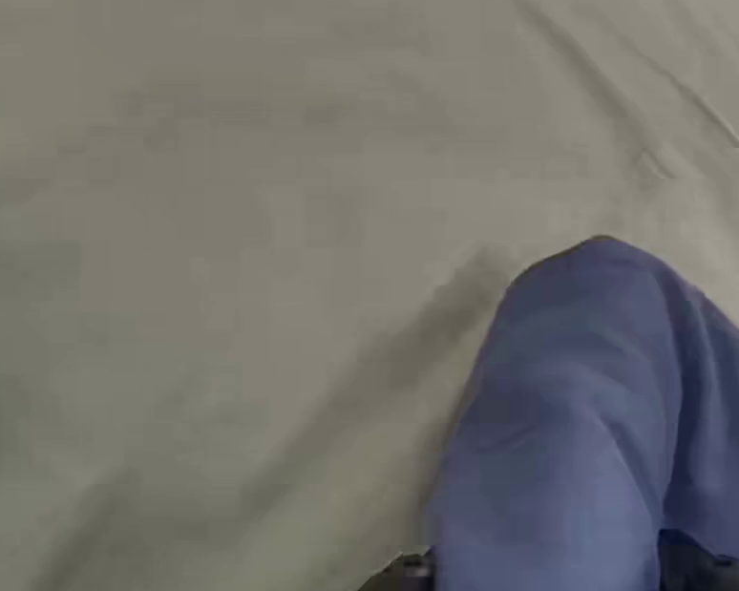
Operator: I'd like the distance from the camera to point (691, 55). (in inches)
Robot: 10
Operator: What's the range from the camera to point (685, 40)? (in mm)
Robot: 265
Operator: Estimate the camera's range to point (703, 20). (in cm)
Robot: 29
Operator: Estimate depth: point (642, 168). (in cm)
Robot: 20
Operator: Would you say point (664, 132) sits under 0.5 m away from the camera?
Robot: Yes.
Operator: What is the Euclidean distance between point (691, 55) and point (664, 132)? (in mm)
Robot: 96
